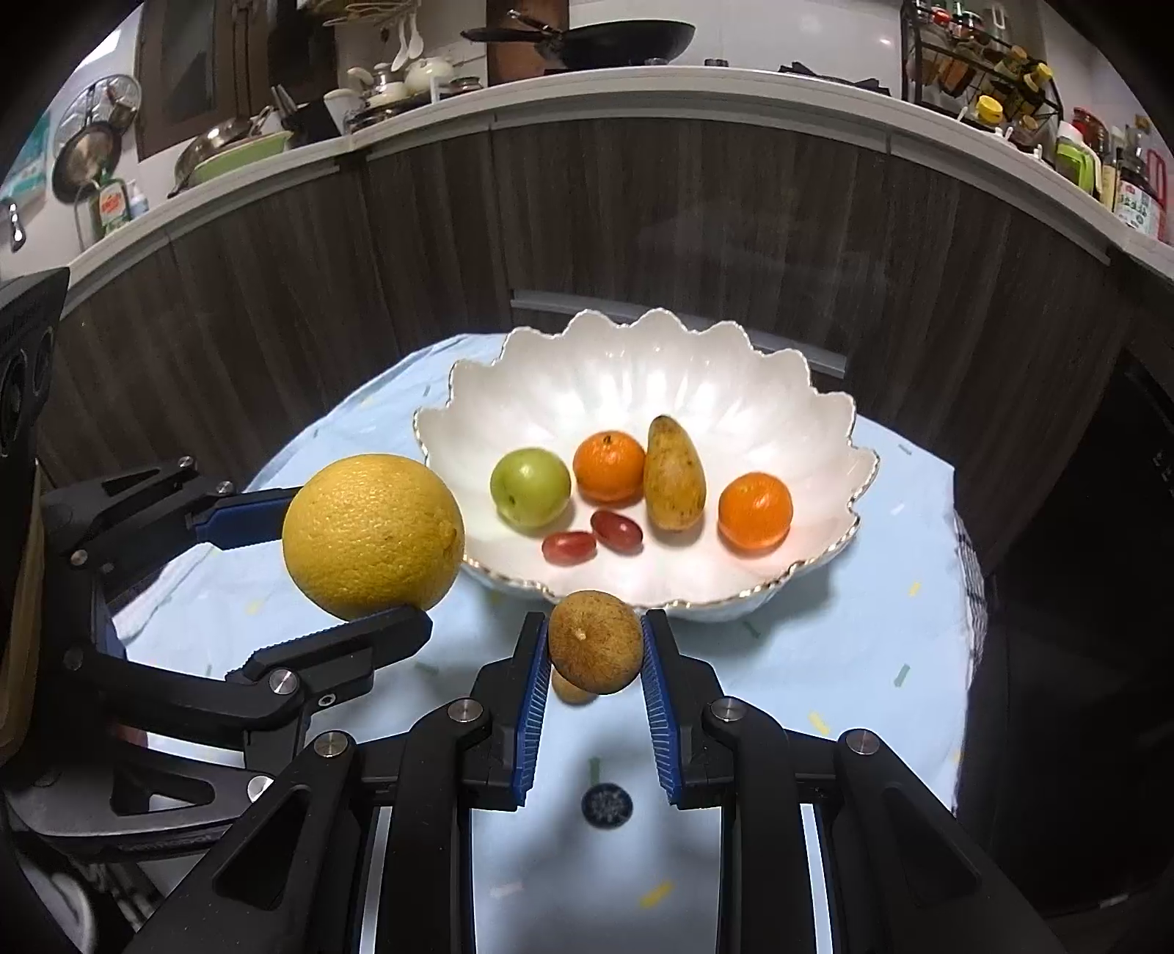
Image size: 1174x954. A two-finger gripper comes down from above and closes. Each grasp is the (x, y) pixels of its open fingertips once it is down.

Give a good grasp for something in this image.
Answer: [[599, 841], [618, 769]]

